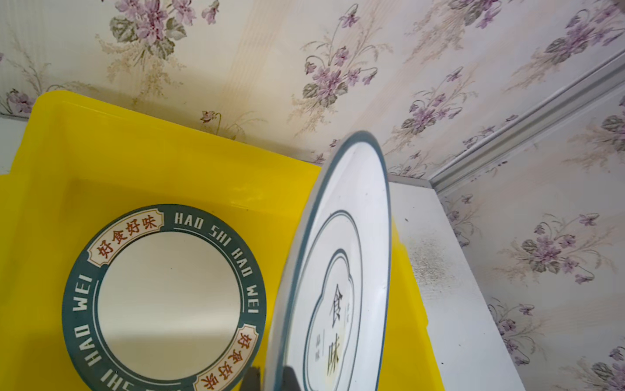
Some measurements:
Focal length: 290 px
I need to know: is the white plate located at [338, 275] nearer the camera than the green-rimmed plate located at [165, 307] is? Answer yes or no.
Yes

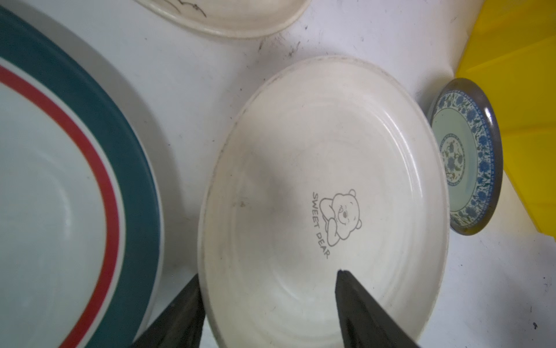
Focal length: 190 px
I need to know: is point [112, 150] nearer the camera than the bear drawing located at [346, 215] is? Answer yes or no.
Yes

